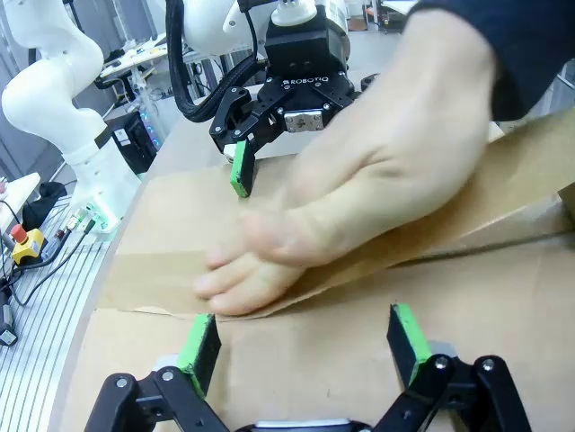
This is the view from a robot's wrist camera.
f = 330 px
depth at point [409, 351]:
12 cm.
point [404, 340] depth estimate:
13 cm.
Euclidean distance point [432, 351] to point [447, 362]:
1 cm.
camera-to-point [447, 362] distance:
11 cm.
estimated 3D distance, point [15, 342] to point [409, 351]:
71 cm.
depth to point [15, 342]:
47 cm.
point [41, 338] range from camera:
47 cm.
